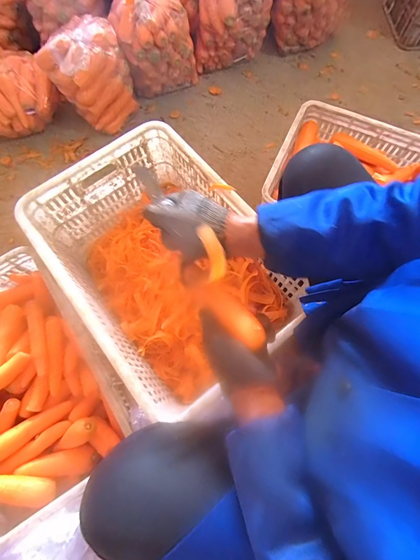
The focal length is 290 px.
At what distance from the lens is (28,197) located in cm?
65.0

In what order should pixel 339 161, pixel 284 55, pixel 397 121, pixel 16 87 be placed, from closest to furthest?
pixel 339 161
pixel 16 87
pixel 397 121
pixel 284 55

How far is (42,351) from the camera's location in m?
0.630

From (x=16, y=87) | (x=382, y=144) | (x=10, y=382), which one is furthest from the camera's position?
(x=16, y=87)

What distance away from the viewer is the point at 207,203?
0.371 m

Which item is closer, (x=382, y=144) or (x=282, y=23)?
(x=382, y=144)

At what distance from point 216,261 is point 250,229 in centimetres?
6.8

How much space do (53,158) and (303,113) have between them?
35.35 inches

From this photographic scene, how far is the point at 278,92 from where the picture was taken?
112.2 cm

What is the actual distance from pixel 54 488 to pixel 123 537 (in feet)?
1.159

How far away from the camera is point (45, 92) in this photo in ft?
3.350

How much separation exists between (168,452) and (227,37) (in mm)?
1312

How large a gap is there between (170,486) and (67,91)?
112.7cm

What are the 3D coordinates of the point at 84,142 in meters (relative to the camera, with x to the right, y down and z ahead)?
(-0.487, -0.532, 1.106)

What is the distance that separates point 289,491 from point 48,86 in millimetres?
1331

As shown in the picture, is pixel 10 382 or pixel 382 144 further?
pixel 382 144

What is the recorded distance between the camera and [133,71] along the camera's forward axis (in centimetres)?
100.3

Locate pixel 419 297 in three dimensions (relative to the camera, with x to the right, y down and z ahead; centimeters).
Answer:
(18.0, 1.5, 24.5)

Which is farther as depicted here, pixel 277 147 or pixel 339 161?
pixel 277 147

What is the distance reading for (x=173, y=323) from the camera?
73.2cm

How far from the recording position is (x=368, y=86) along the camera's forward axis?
111.3cm

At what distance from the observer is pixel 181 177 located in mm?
814

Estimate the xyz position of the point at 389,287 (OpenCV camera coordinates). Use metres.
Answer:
(0.187, 0.007, 0.296)
